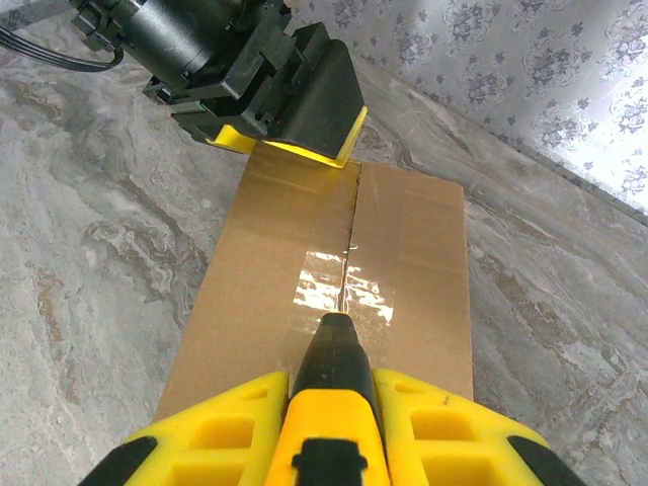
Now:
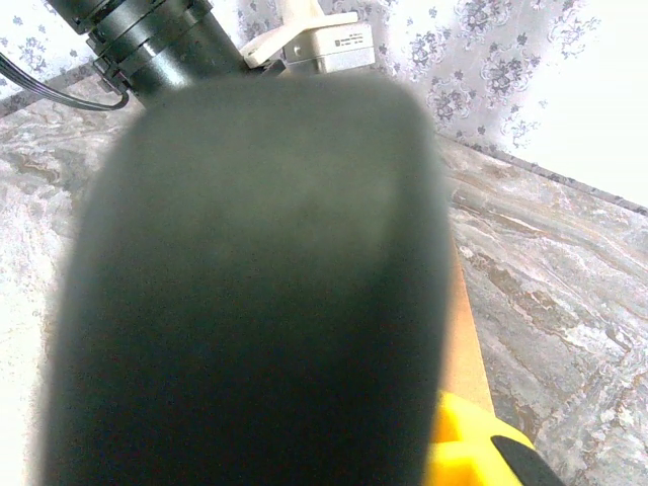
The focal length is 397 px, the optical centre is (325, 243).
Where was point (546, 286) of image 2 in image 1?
[551, 297]
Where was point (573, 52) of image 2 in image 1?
[629, 52]
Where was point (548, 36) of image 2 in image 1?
[606, 31]
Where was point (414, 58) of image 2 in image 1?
[455, 31]
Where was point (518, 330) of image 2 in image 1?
[517, 340]
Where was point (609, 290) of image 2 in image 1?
[612, 309]
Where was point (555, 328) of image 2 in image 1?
[553, 342]
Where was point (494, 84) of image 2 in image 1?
[536, 74]
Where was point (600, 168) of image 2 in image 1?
[627, 180]
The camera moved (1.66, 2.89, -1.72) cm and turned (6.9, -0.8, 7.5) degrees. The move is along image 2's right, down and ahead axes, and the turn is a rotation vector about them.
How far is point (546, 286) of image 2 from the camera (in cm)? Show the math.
In image 1: (551, 297)
Lens distortion: small
Without the rotation = (551, 297) rotated by (-6.9, 0.8, -7.5) degrees = (571, 316)
Disparity in y = 316 - 286 = 30 px
Pixels from centre = 316 - 243 = 73 px
Depth = (focal length * move down - pixels from centre * move ahead) / disparity = (397 * 2.89 - 73 * (-1.72)) / 30 = (1147.33 - (-125.56)) / 30 = 1272.89 / 30 = 42.4 cm
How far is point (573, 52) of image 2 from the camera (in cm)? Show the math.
In image 1: (629, 52)
Lens distortion: small
Without the rotation = (629, 52) rotated by (-6.9, 0.8, -7.5) degrees = (598, 70)
Disparity in x = 598 - 573 = 25 px
Pixels from centre = 598 - 325 = 273 px
Depth = (focal length * move right - pixels from centre * move ahead) / disparity = (397 * 1.66 - 273 * (-1.72)) / 25 = (659.02 - (-469.56)) / 25 = 1128.58 / 25 = 45.1 cm
